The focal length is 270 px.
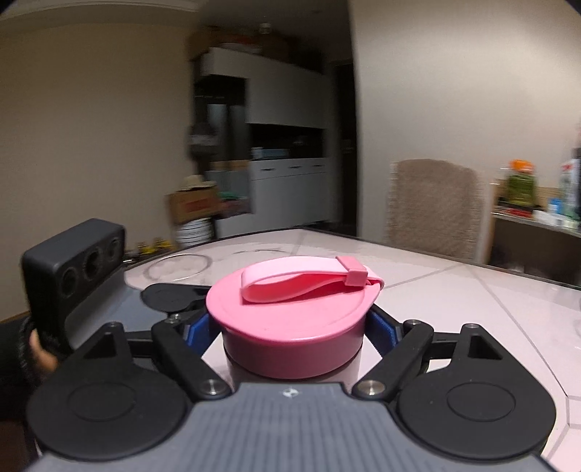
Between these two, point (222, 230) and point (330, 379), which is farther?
point (222, 230)

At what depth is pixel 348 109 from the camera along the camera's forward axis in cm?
282.9

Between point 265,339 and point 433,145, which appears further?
point 433,145

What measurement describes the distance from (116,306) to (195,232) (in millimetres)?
2020

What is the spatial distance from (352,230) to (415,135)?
1895mm

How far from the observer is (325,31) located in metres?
2.117

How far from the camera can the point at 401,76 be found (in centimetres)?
108.6

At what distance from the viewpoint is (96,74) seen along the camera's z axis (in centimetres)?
136.8

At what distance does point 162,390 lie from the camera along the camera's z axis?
0.050m

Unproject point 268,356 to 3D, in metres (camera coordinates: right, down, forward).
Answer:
(-0.010, 0.045, 0.102)

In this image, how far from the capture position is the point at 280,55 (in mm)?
2224

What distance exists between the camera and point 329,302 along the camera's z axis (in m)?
0.121

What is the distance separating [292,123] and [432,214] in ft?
6.493

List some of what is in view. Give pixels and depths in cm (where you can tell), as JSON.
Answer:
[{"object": "cap", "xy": [291, 312], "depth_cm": 11.5}, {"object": "glass bowl", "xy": [178, 265]}]

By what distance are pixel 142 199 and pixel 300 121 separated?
1.743 meters

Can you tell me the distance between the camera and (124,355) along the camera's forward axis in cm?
6.9

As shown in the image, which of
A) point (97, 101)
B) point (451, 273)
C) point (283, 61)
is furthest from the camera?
point (283, 61)

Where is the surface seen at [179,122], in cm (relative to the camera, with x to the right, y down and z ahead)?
(-97.8, -106.6, 203.1)
